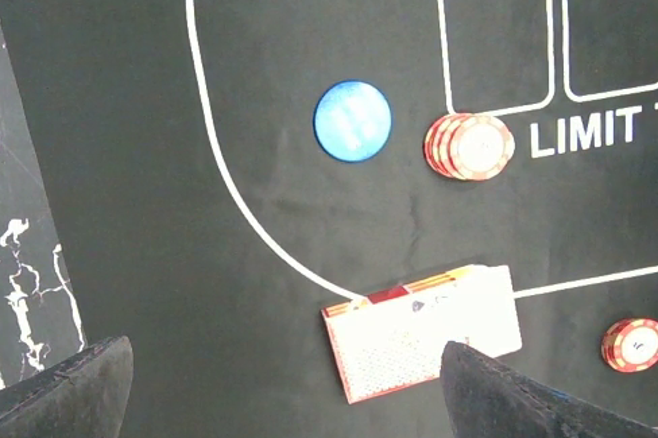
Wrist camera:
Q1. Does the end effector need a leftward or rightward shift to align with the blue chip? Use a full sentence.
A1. Horizontally, the blue chip is offset from the gripper to the right.

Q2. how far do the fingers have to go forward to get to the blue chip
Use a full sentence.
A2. The remaining forward travel before the fingers are even with the blue chip is 213 mm.

